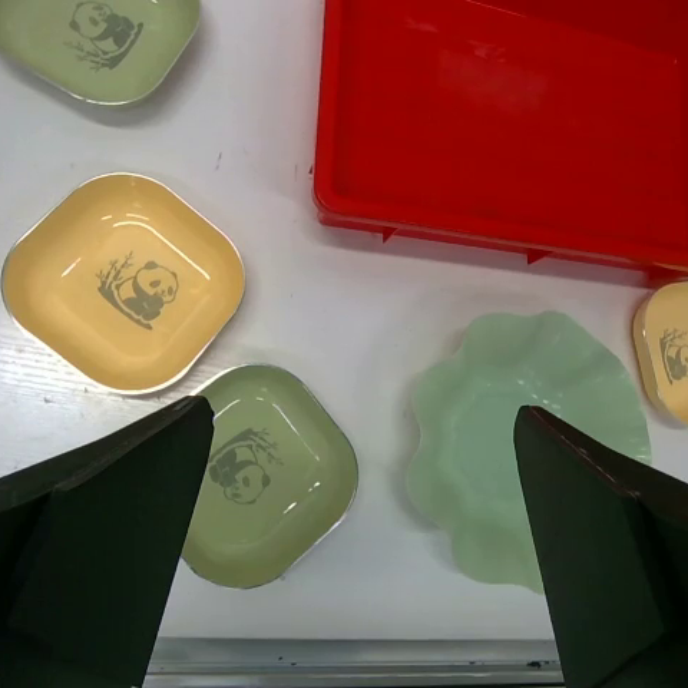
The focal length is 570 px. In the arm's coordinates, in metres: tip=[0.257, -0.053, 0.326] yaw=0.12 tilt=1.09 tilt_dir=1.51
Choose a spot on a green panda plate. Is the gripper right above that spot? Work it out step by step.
Green panda plate: at (111, 50)
Going straight down, the gripper lands at: (249, 435)
Error right in the picture ≈ -0.125 m
Error up in the picture ≈ 0.303 m
Picture right, in the arm's axes = (cos(yaw), sin(yaw)) = (cos(0.12), sin(0.12)) = (0.993, 0.120)
Picture up, in the arm's axes = (-sin(yaw), cos(yaw)) = (-0.120, 0.993)
Move = error right · picture right + error up · picture up = -0.125 · (0.993, 0.120) + 0.303 · (-0.120, 0.993) = (-0.160, 0.286) m
Goal = tip + move = (0.257, -0.053) + (-0.160, 0.286) = (0.097, 0.233) m
Length of the move = √((-0.160)² + 0.286²) = 0.328 m
Lined up (within 0.02 m)? 0.328 ≥ 0.02, so no
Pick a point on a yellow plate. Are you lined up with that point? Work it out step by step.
Yellow plate: at (122, 280)
Going straight down, the gripper lands at: (249, 435)
Error right in the picture ≈ -0.101 m
Error up in the picture ≈ 0.116 m
Picture right, in the arm's axes = (cos(yaw), sin(yaw)) = (cos(0.12), sin(0.12)) = (0.993, 0.120)
Picture up, in the arm's axes = (-sin(yaw), cos(yaw)) = (-0.120, 0.993)
Move = error right · picture right + error up · picture up = -0.101 · (0.993, 0.120) + 0.116 · (-0.120, 0.993) = (-0.114, 0.103) m
Goal = tip + move = (0.257, -0.053) + (-0.114, 0.103) = (0.143, 0.050) m
Length of the move = √((-0.114)² + 0.103²) = 0.154 m
Lined up (within 0.02 m)? 0.154 ≥ 0.02, so no
